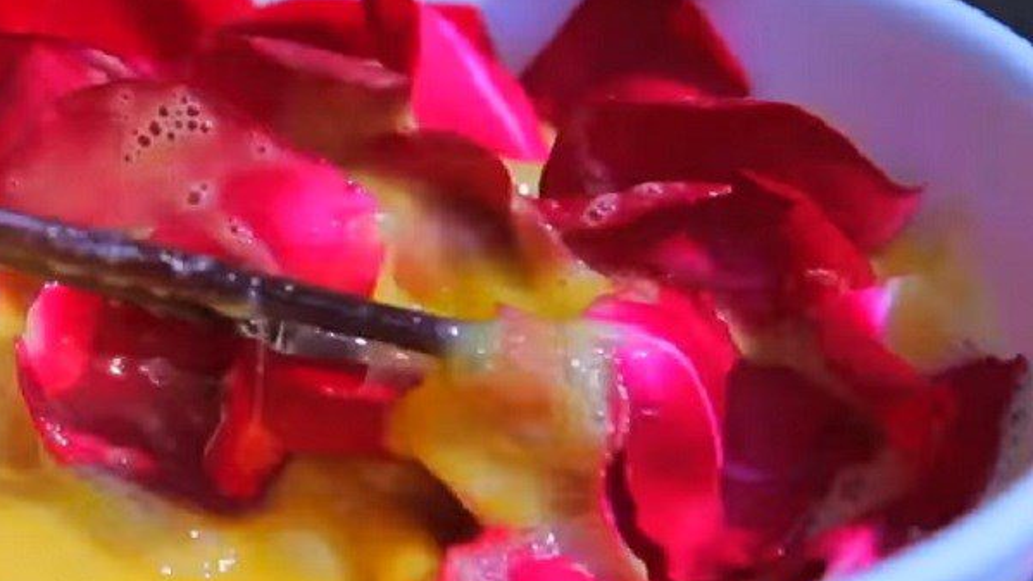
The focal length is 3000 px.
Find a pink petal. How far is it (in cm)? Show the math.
Position in the image: (194, 181)
Edge pixels: (25, 137), (380, 237)
Apparent size = √((380 - 25)² + (237 - 137)²) = 369 px
Real size ≈ 5.0 cm
Distance = focal length · real size / apparent size = 3000 · 5.0 / 369 = 40.7 cm
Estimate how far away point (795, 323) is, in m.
0.40
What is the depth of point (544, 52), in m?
0.46
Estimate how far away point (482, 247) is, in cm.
40.1
